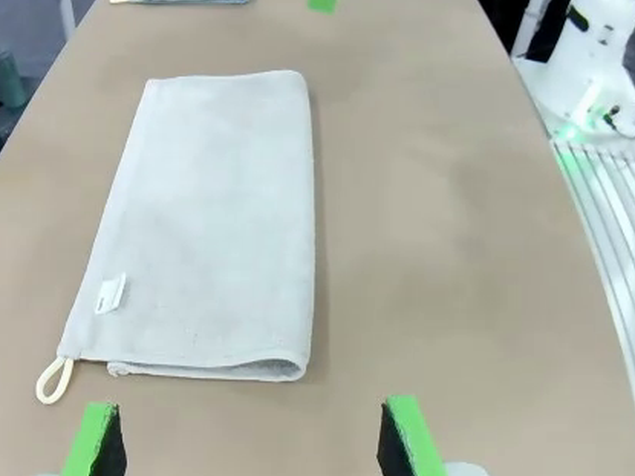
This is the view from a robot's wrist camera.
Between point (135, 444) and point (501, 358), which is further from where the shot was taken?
point (501, 358)
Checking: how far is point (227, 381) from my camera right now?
14.9 inches
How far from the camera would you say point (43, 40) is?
89.4 inches
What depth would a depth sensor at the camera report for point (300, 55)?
26.2 inches
